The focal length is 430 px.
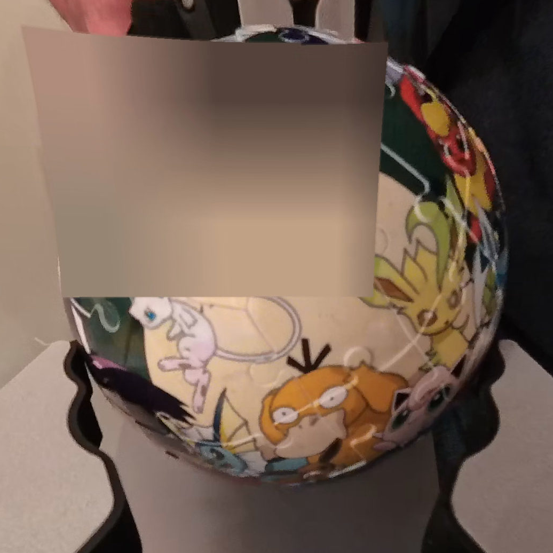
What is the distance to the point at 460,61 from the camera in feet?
0.714

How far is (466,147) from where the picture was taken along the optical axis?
10.2 centimetres

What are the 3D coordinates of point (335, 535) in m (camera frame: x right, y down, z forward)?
(0.028, 0.122, 0.179)

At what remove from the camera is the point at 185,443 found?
0.094 metres

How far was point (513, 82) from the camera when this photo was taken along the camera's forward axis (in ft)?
0.622

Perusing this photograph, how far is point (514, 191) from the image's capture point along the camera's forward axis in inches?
7.59

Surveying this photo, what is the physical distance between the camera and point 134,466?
0.176m

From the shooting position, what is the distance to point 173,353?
0.086 m

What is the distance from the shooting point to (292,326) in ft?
0.269

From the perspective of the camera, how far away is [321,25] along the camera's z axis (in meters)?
0.175

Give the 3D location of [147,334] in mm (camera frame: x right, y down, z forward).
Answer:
(-26, 13, 87)

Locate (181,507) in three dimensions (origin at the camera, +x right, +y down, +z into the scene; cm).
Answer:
(-4.2, 10.4, 17.4)
